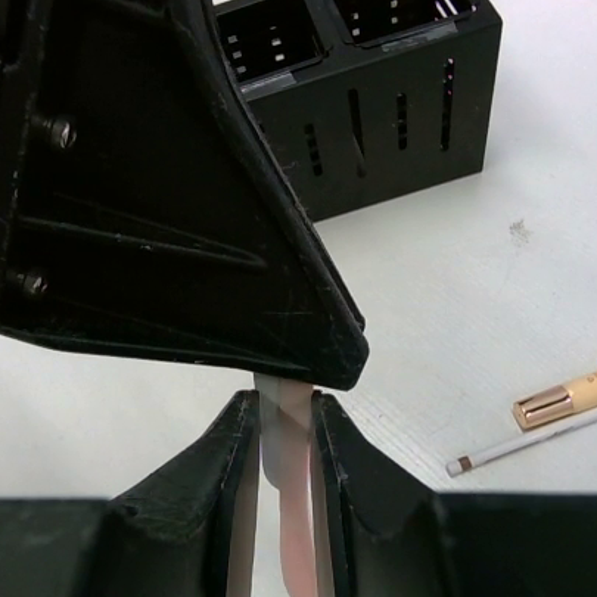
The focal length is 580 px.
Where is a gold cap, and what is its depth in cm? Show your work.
Position in the image: (549, 406)
Endpoints: (516, 418), (571, 397)
Apparent size = sqrt((571 - 516)^2 + (418 - 397)^2) = 59 px
Real size: about 3.4 cm
Depth = focal length * real size / apparent size = 580 * 3.4 / 59 = 33.4 cm
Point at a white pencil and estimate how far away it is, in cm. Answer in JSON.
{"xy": [594, 414], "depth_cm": 33.9}
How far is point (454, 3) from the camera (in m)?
0.370
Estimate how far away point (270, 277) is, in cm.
12.1
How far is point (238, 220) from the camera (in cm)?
11.3
